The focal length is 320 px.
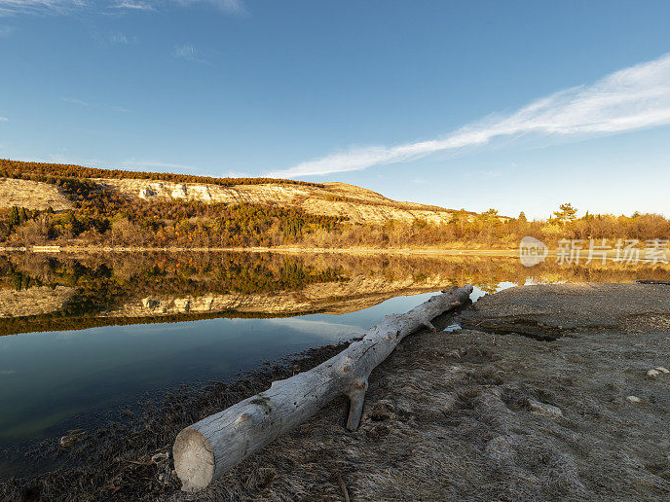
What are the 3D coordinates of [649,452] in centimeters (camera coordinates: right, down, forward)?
(404, 260, 391)

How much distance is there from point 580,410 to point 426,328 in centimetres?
628

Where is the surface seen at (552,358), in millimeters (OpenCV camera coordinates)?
(5451, 2700, 7703)

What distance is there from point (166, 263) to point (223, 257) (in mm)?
14144

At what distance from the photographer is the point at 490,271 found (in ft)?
108

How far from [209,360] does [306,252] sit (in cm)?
6756

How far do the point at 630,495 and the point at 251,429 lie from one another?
13.4 feet

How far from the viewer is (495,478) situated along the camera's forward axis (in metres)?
3.57

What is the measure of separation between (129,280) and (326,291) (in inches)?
635

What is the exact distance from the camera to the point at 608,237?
193 ft

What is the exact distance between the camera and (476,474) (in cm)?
365

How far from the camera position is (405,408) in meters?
5.23

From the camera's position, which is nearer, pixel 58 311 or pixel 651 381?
pixel 651 381

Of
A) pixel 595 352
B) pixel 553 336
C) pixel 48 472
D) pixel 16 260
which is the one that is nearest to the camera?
pixel 48 472

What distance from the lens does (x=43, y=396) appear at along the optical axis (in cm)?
679

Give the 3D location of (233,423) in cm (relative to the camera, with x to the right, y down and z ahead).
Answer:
(-110, 188, 346)

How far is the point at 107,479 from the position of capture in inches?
158

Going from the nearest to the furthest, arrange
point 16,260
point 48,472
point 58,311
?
point 48,472 < point 58,311 < point 16,260

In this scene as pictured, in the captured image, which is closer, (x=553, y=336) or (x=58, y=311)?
(x=553, y=336)

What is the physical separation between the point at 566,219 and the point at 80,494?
90.1 meters

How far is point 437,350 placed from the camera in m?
8.40

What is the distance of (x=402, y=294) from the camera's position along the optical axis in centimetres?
1976

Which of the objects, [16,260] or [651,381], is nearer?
[651,381]
